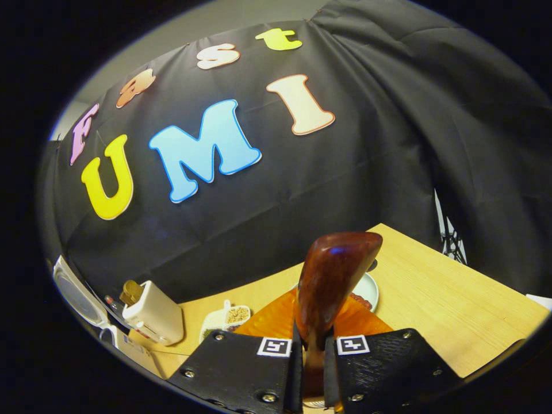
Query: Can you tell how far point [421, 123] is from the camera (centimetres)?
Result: 44.0
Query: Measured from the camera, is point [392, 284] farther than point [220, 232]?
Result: No.
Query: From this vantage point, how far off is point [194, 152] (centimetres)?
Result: 56.7
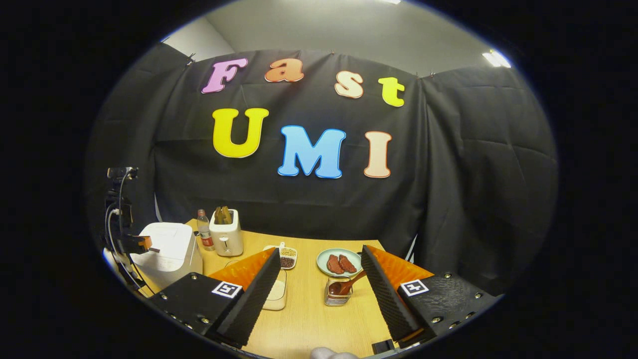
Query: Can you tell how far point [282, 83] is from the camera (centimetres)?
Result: 76.1
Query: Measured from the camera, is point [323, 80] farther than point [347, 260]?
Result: Yes.
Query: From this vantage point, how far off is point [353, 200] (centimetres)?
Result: 90.3
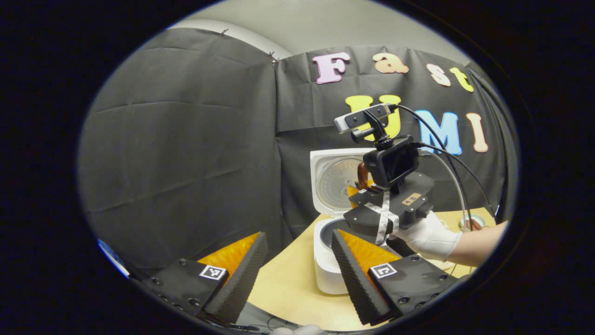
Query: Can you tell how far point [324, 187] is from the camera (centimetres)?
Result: 51.7
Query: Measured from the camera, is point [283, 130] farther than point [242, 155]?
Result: Yes.
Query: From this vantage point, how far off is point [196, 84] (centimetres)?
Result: 52.2
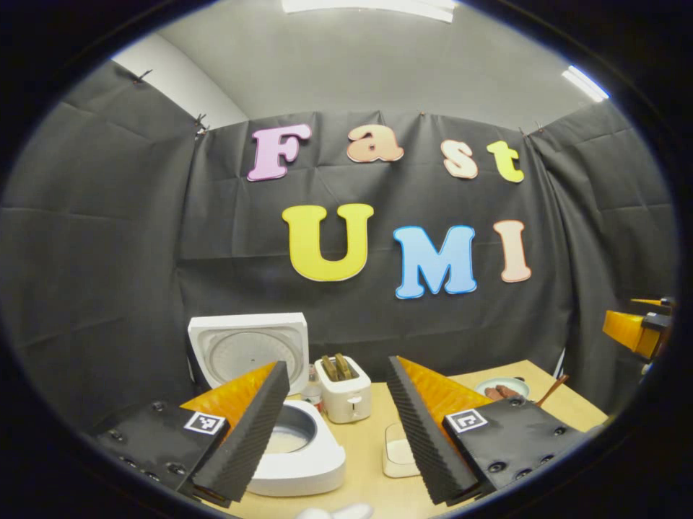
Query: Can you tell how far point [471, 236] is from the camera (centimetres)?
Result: 90.2
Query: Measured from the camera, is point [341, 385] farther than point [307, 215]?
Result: No.
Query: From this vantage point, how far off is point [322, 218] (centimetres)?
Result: 93.5
